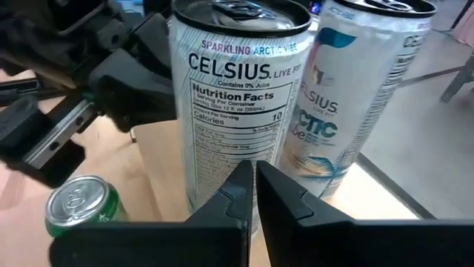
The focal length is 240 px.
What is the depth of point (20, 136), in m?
0.124
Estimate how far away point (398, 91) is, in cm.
236.9
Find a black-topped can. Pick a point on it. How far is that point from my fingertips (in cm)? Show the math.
Where the fingertips would meet: at (258, 172), depth ~ 10.9 cm
Black-topped can: at (241, 41), depth ~ 7.9 cm
Forward = object depth - fingertip depth = 7.9 - 10.9 = -3.0 cm
Right of the fingertips ~ -0.9 cm
Down from the fingertips ~ -4.8 cm
Straight-line distance = sqrt(forward**2 + right**2 + down**2) = sqrt((-3.0)**2 + (-0.9)**2 + (-4.8)**2) = 5.7 cm
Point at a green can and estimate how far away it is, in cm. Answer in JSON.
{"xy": [84, 201], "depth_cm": 22.3}
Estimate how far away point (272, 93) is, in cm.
9.1
